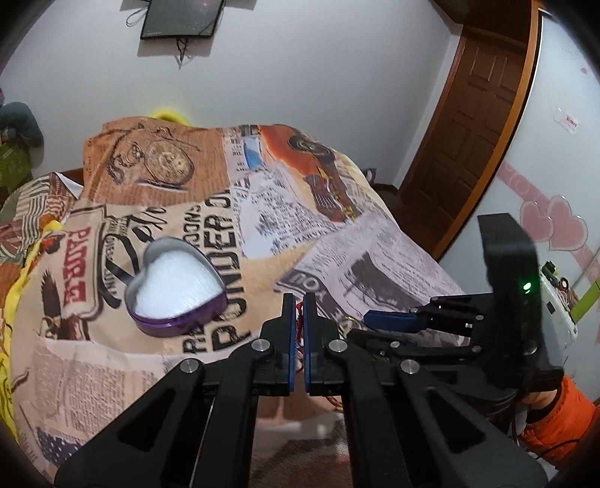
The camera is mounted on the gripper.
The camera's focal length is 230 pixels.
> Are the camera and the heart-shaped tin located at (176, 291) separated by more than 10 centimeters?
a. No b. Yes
b
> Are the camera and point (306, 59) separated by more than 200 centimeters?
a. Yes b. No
b
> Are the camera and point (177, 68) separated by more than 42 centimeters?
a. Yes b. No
a
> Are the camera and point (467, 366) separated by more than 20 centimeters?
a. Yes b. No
b
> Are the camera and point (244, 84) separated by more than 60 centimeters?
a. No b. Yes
b
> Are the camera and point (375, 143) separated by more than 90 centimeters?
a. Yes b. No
a
